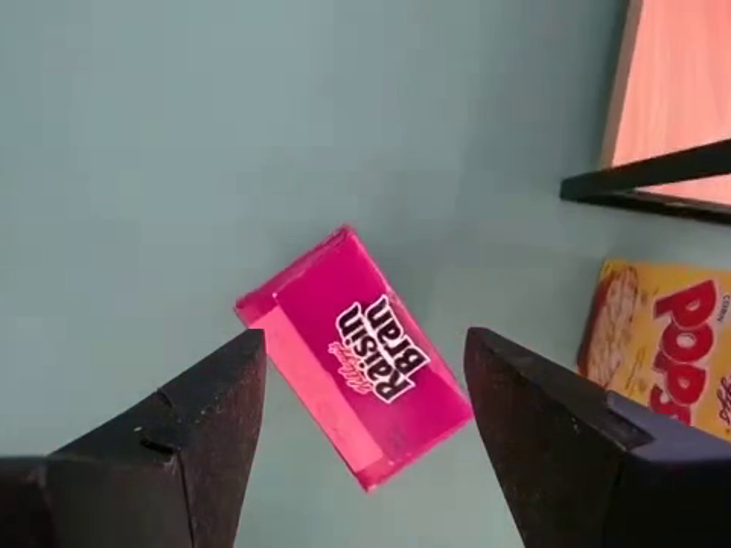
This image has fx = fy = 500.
Let me check the distance from pixel (x=148, y=73) to pixel (x=183, y=75). Measure in centimetres. Answer: 1.9
Let me check the distance from pixel (x=185, y=271) to pixel (x=523, y=239). Measure in centimetres. Answer: 18.7
Let me check the distance from pixel (x=134, y=328) to pixel (x=188, y=104). Measure in centimetres. Answer: 12.7
For this image, is pixel (x=148, y=73) less than 34 centimetres away from the camera? Yes or no? Answer: yes
Could you estimate how far pixel (x=183, y=75) is from the camera (centimetres)? Answer: 25.9
Range to pixel (x=185, y=271) (centimetres)? Answer: 26.9
Camera-to-pixel (x=250, y=99) range (centimetres)? Answer: 26.2
Depth of pixel (x=188, y=104) from the viewer (centimetres)? Answer: 26.1
